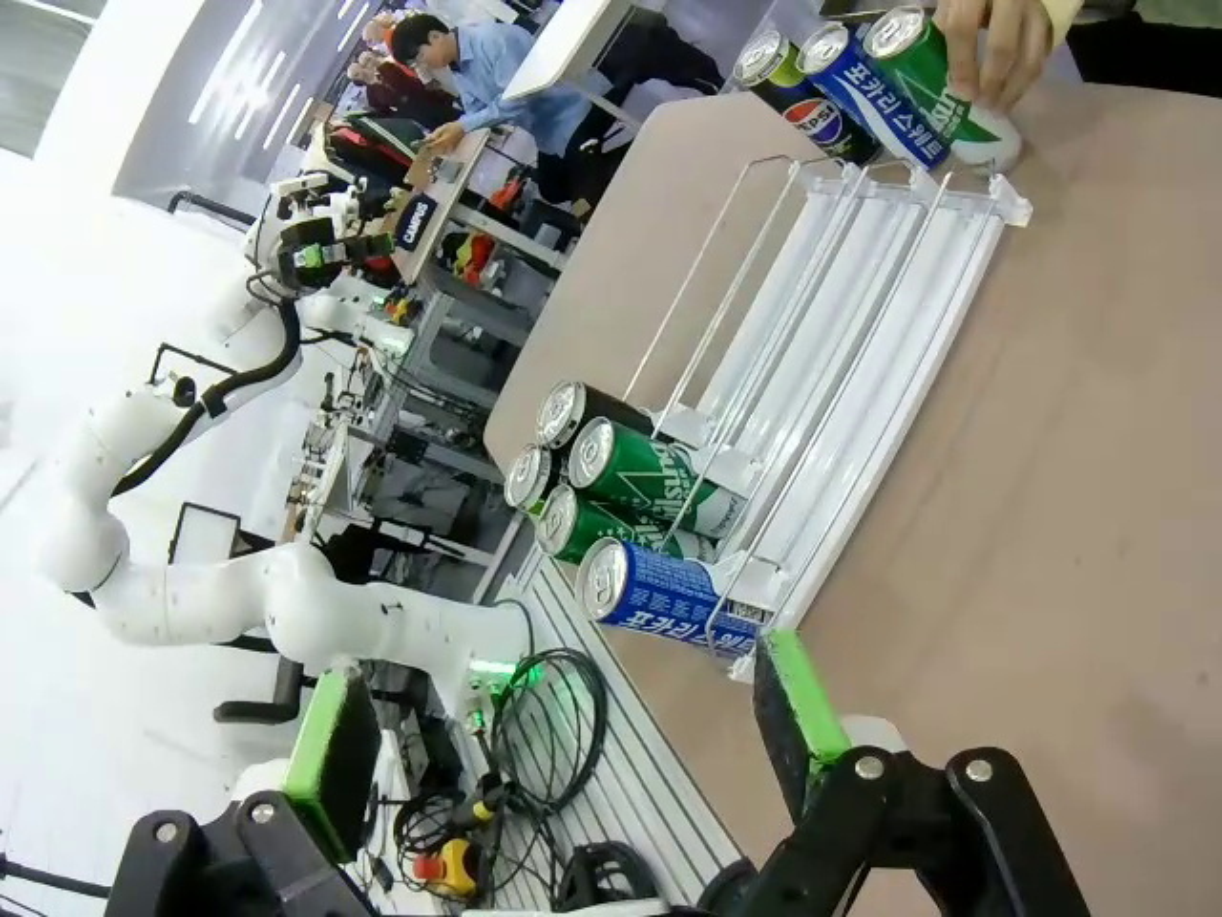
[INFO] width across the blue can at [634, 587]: 5 cm
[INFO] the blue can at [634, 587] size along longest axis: 13 cm
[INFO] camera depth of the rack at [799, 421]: 51 cm
